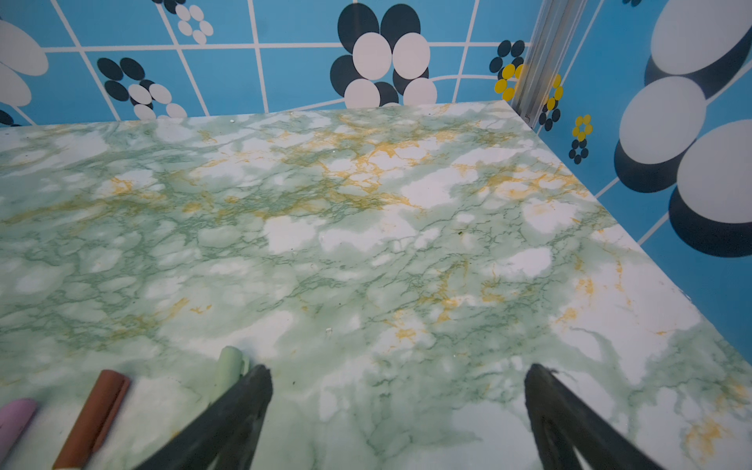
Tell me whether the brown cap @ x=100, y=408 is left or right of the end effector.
left
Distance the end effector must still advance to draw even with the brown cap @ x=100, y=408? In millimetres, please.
24
